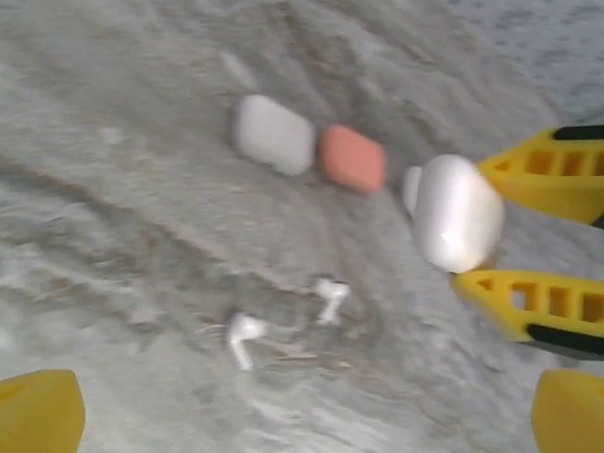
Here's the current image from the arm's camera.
which one is more distant the coral case near (351,159) or the spare white case near (272,135)
=> coral case
between the table near (33,91) and pixel (420,423) which is further from camera
=> pixel (420,423)
Who is nearer to the camera, pixel (340,321) or pixel (58,271)?
=> pixel (58,271)
How much further away from here is pixel (395,92) than pixel (88,207) in inches? Leave out the unit.
=> 9.1
Pixel (224,143) or pixel (519,96): which one is farther away from the camera?
=> pixel (519,96)
Judging from the image, how far is the spare white case near (272,135) from the table near (33,91) in inches? Leave out the unit.
=> 5.6
